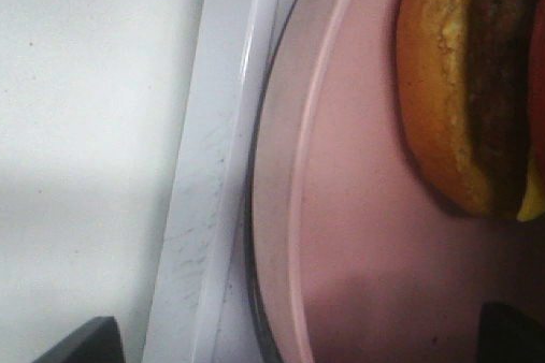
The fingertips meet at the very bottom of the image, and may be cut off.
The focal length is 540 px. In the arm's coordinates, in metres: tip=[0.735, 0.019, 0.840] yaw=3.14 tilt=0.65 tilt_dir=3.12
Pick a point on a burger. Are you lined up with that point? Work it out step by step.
Burger: pixel (507, 89)
Where the gripper would land if it went straight down: (194, 269)
Error right in the picture ≈ 0.074 m
Error up in the picture ≈ 0.050 m
Picture right, in the arm's axes = (cos(yaw), sin(yaw)) = (cos(3.14), sin(3.14)) = (-1.000, 0.002)
Picture up, in the arm's axes = (-sin(yaw), cos(yaw)) = (-0.002, -1.000)
Move = error right × picture right + error up × picture up = 0.074 × (-1.000, 0.002) + 0.050 × (-0.002, -1.000) = (-0.074, -0.050) m
Goal = tip + move = (0.735, 0.019) + (-0.074, -0.050) = (0.661, -0.031) m
Distance to move = √((-0.074)² + (-0.050)²) = 0.089 m
Lined up (within 0.02 m)? 0.089 ≥ 0.02, so no
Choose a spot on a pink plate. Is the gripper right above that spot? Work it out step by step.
Pink plate: pixel (377, 293)
Where the gripper would land if it went straight down: (194, 269)
Error right in the picture ≈ 0.065 m
Error up in the picture ≈ -0.025 m
Picture right, in the arm's axes = (cos(yaw), sin(yaw)) = (cos(3.14), sin(3.14)) = (-1.000, 0.002)
Picture up, in the arm's axes = (-sin(yaw), cos(yaw)) = (-0.002, -1.000)
Move = error right × picture right + error up × picture up = 0.065 × (-1.000, 0.002) + (-0.025) × (-0.002, -1.000) = (-0.065, 0.025) m
Goal = tip + move = (0.735, 0.019) + (-0.065, 0.025) = (0.670, 0.044) m
Distance to move = √((-0.065)² + 0.025²) = 0.070 m
Lined up (within 0.02 m)? 0.070 ≥ 0.02, so no
